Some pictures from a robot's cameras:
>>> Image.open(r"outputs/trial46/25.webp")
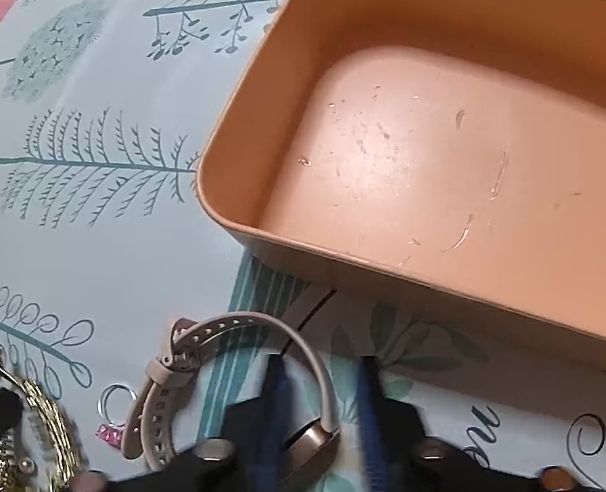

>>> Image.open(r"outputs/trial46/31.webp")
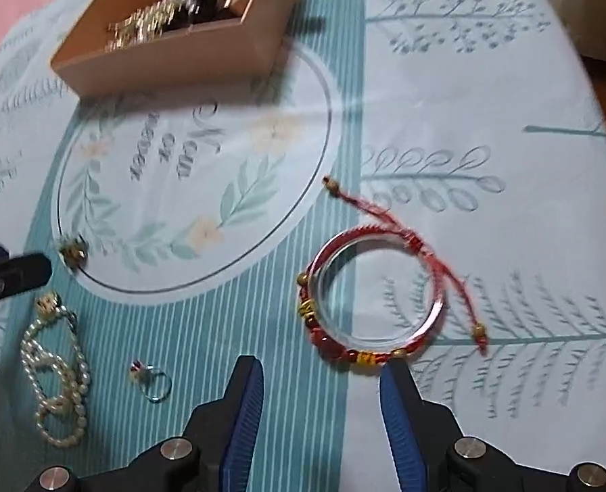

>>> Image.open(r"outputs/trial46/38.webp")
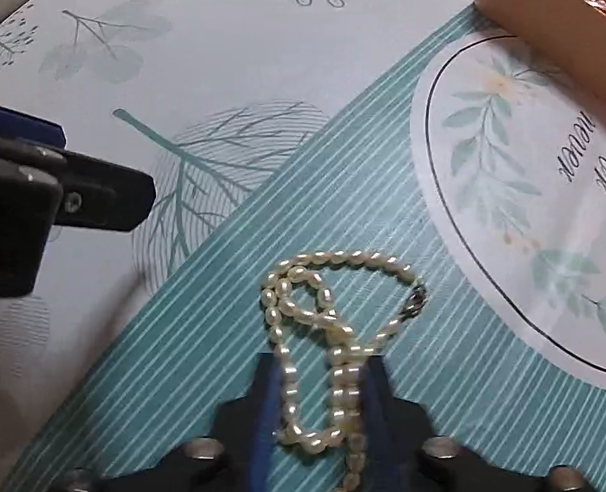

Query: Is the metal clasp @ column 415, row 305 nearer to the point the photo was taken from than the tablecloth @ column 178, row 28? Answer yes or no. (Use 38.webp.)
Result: Yes.
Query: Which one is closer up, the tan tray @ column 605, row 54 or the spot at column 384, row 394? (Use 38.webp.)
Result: The spot at column 384, row 394.
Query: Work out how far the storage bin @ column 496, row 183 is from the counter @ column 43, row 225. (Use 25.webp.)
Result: 19.4 centimeters.
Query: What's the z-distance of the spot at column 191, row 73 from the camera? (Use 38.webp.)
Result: 18.4 centimeters.
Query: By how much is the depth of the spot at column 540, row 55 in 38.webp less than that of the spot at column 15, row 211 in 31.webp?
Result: 7.8 centimeters.
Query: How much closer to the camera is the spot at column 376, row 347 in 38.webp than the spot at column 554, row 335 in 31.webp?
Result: 2.5 centimeters.
